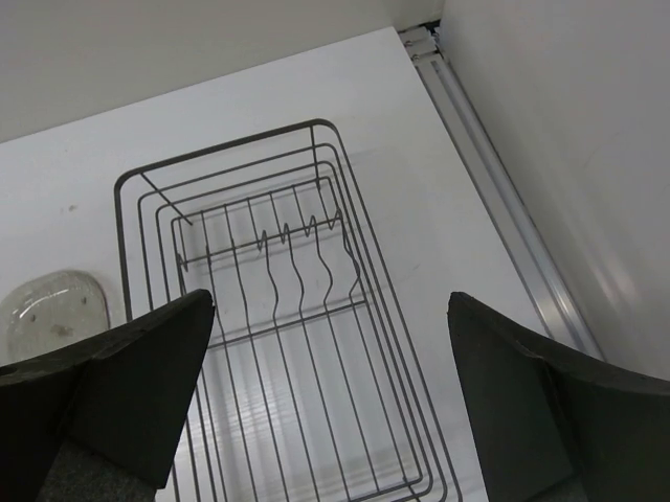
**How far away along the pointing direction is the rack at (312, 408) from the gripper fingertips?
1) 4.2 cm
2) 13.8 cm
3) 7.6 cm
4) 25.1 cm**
3)

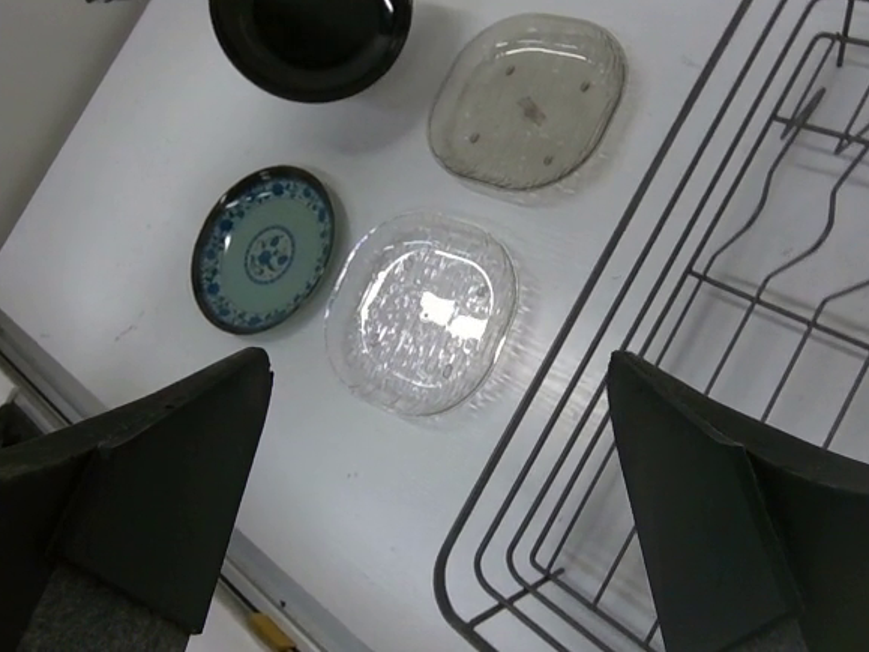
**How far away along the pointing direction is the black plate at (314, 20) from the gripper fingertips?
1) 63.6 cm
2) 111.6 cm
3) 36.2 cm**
3)

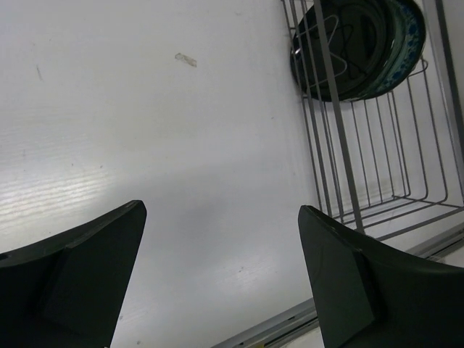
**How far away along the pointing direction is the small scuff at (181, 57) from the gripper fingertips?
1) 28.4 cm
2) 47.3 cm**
1)

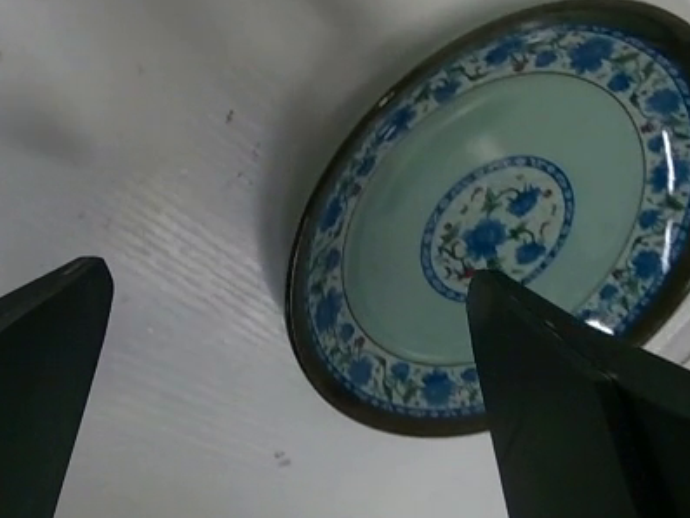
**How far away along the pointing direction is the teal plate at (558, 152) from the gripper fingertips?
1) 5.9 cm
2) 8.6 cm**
1)

